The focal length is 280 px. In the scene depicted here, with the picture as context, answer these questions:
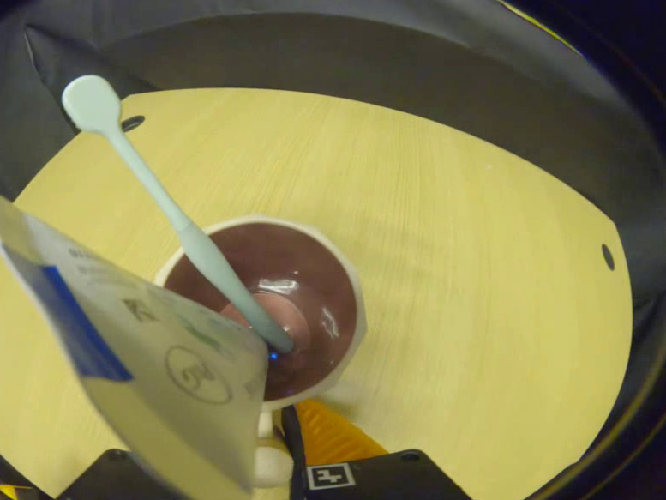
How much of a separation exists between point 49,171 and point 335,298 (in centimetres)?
46.1

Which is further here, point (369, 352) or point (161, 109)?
point (161, 109)

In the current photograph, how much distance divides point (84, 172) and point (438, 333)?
43.3cm

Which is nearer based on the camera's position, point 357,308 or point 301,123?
point 357,308

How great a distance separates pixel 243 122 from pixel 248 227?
253 mm

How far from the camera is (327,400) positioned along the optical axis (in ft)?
0.514

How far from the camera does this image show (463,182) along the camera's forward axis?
0.294 metres

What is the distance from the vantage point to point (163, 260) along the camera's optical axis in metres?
0.183

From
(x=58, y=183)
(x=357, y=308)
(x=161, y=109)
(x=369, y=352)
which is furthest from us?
(x=161, y=109)

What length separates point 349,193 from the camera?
0.822ft

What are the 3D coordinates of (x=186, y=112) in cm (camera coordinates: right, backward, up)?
(-18.9, -30.1, 22.8)

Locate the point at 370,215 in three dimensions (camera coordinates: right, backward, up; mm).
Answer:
(34, -242, 35)

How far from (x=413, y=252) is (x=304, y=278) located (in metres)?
0.125

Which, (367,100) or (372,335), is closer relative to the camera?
(372,335)

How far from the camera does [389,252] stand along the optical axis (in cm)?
22.5

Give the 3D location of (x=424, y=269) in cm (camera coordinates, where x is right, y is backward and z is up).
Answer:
(7.8, -22.1, -1.7)

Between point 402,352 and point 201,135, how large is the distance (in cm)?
32.7

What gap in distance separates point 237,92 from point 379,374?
1.466 ft

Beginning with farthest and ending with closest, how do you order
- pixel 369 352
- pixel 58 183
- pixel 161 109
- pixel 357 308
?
pixel 161 109 → pixel 58 183 → pixel 369 352 → pixel 357 308

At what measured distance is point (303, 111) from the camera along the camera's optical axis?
321 mm

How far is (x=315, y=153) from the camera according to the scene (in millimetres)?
272

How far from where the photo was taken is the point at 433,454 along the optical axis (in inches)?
5.57

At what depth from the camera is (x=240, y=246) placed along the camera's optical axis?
12.4 cm
